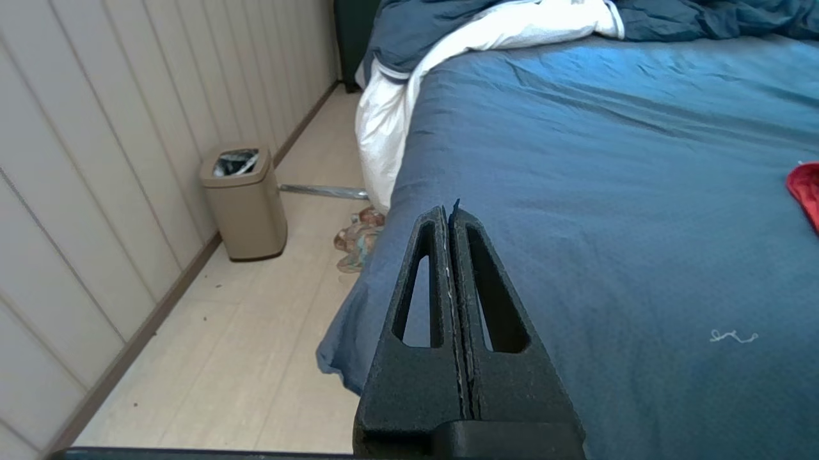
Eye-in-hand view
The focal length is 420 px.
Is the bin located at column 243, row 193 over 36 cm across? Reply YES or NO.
NO
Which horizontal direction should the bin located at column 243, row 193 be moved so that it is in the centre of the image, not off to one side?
right
